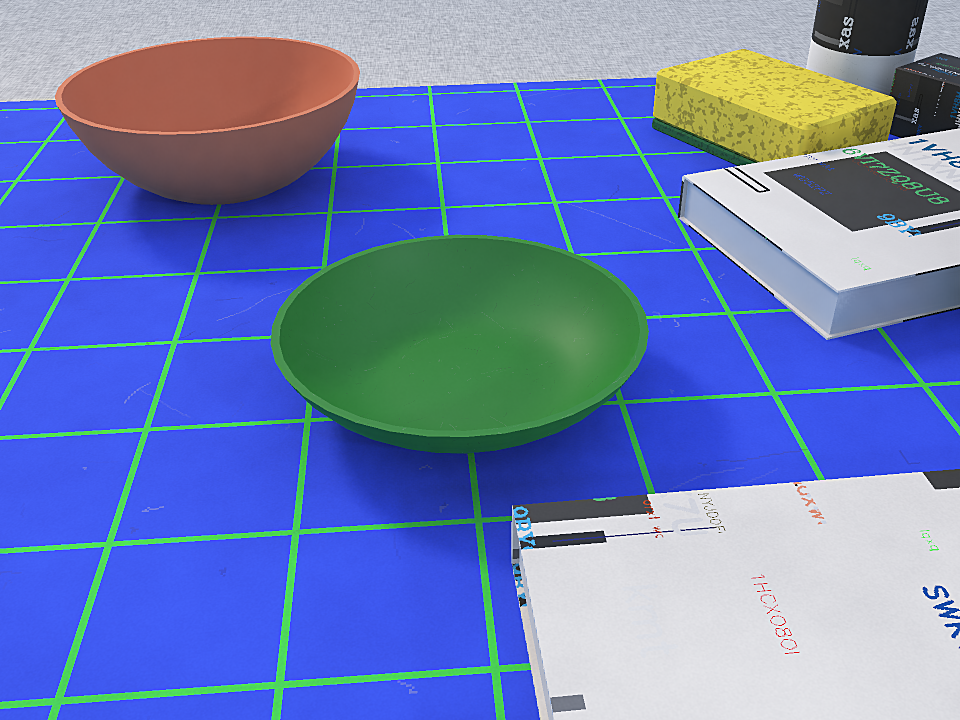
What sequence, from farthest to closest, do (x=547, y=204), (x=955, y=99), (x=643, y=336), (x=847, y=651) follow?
1. (x=955, y=99)
2. (x=547, y=204)
3. (x=643, y=336)
4. (x=847, y=651)

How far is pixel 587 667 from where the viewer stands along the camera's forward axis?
0.760ft

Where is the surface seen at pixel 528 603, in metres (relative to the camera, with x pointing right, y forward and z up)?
(0.014, 0.273, -0.068)

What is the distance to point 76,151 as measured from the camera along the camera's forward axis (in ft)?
1.839

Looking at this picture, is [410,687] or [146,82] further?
[146,82]

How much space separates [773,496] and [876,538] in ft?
0.096

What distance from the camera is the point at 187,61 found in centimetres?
55.4

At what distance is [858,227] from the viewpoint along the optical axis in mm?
421

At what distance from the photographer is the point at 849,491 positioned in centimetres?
28.1

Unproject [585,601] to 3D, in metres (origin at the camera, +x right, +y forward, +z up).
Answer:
(0.027, 0.248, -0.061)

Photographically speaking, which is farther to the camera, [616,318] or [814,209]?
[814,209]

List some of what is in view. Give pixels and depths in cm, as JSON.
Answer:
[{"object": "bowl", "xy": [459, 341], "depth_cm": 38.4}]

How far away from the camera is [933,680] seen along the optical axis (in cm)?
22.7

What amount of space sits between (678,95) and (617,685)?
402mm

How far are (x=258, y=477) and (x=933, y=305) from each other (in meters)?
0.278

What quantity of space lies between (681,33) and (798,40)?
37.1 centimetres

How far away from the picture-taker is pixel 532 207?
49.3 centimetres

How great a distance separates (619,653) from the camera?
23.5 cm
